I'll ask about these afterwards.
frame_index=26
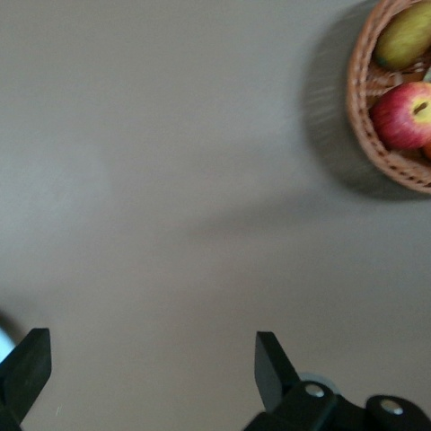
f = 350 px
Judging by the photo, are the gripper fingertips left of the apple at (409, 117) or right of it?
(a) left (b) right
a
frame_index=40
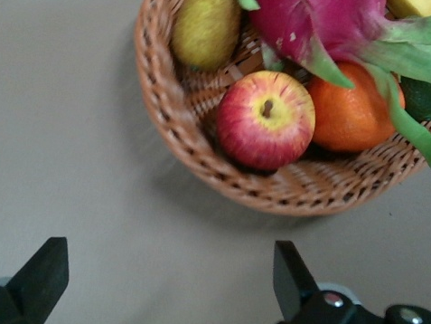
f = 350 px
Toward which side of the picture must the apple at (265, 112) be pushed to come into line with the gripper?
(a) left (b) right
a
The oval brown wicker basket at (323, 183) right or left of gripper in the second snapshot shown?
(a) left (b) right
b
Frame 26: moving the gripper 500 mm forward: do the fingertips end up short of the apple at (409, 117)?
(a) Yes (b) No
b
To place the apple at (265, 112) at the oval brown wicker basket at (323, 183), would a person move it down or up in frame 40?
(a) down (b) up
a
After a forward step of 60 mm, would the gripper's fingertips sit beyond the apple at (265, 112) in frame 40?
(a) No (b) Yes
a
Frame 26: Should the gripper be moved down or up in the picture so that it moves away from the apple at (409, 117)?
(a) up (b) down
b
